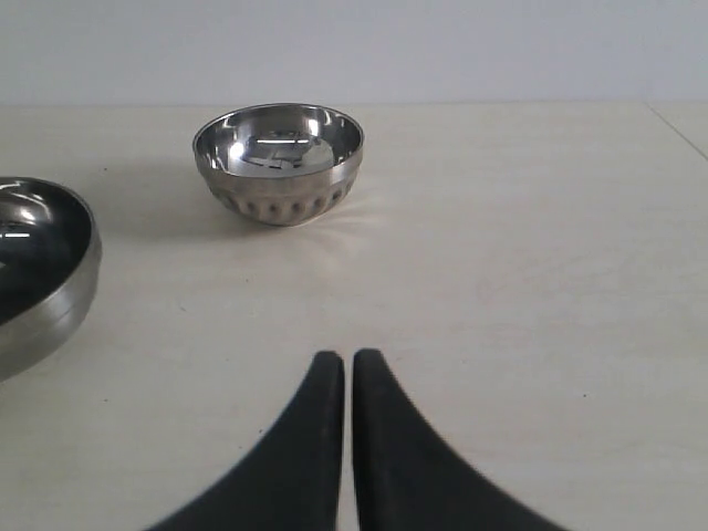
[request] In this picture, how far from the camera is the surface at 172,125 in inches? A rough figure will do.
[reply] 24 inches
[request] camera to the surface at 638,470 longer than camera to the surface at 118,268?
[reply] No
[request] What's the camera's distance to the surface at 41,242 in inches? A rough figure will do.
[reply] 14 inches
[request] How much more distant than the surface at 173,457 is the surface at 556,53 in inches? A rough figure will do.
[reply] 14 inches
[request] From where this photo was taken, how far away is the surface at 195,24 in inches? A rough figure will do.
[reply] 24 inches
